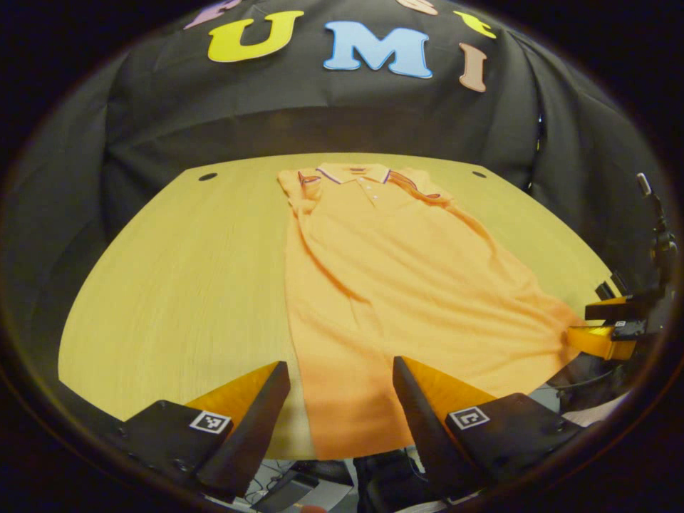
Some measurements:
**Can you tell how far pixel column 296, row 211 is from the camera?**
Maybe 13.5 inches.

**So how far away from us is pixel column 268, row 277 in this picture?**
The depth is 9.6 inches.

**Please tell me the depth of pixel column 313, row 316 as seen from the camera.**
I'd estimate 8.1 inches.

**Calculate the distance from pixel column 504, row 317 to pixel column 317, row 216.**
Close to 11.8 inches.

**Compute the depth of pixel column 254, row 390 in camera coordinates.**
3.7 inches, roughly.

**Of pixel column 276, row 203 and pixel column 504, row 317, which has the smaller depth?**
The nearer one is pixel column 504, row 317.

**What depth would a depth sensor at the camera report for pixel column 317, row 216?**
Estimated at 13.4 inches.

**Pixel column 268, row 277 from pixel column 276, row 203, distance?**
My estimate is 7.7 inches.

